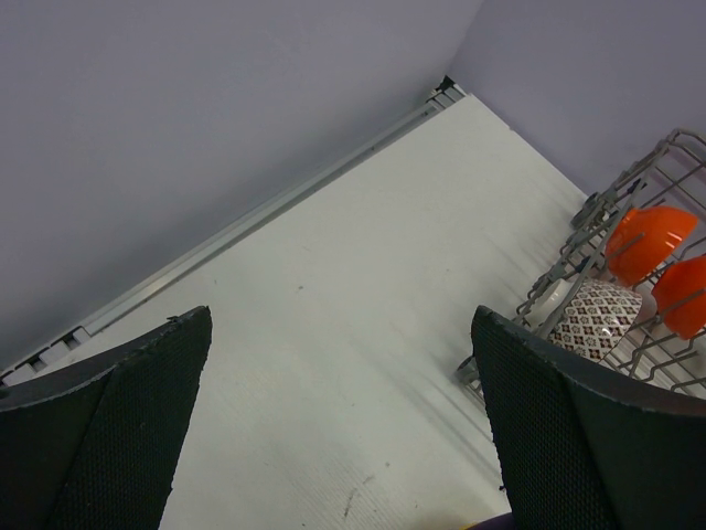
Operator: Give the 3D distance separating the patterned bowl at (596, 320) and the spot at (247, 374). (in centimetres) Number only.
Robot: 31.4
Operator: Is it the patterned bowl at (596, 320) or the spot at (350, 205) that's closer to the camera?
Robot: patterned bowl at (596, 320)
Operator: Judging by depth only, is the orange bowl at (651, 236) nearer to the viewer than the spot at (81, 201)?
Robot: no
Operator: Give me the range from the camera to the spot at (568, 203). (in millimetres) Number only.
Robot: 652
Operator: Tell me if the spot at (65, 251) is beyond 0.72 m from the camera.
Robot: no
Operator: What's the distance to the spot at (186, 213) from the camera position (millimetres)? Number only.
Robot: 439
